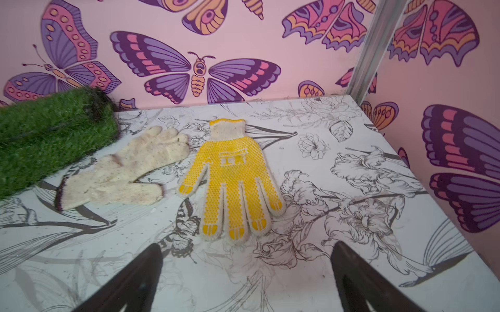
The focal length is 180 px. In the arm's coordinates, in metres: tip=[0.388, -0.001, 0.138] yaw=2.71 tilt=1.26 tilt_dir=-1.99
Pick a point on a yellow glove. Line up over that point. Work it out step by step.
Yellow glove: pixel (232, 180)
Spot straight below the gripper: (253, 299)
Error right in the picture ≈ -0.031 m
Error up in the picture ≈ 0.141 m
Picture right, in the arm's axes = (cos(yaw), sin(yaw)) = (cos(2.71), sin(2.71)) = (-0.908, 0.418)
Picture up, in the arm's axes = (-sin(yaw), cos(yaw)) = (-0.418, -0.908)
Move = error right · picture right + error up · picture up = -0.031 · (-0.908, 0.418) + 0.141 · (-0.418, -0.908) = (-0.031, -0.141) m
Target = tip + move = (0.388, -0.001) + (-0.031, -0.141) = (0.357, -0.142) m
Length of the move = √((-0.031)² + (-0.141)²) = 0.144 m
Lined up to begin with (within 0.02 m)? 0.144 ≥ 0.02, so no
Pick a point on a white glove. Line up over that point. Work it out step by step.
White glove: pixel (129, 170)
Spot straight below the gripper: (253, 299)
Error right in the picture ≈ -0.212 m
Error up in the picture ≈ 0.166 m
Picture right, in the arm's axes = (cos(yaw), sin(yaw)) = (cos(2.71), sin(2.71)) = (-0.908, 0.418)
Picture up, in the arm's axes = (-sin(yaw), cos(yaw)) = (-0.418, -0.908)
Move = error right · picture right + error up · picture up = -0.212 · (-0.908, 0.418) + 0.166 · (-0.418, -0.908) = (0.123, -0.239) m
Target = tip + move = (0.388, -0.001) + (0.123, -0.239) = (0.511, -0.240) m
Length of the move = √(0.123² + (-0.239)²) = 0.269 m
Lined up to begin with (within 0.02 m)? 0.269 ≥ 0.02, so no
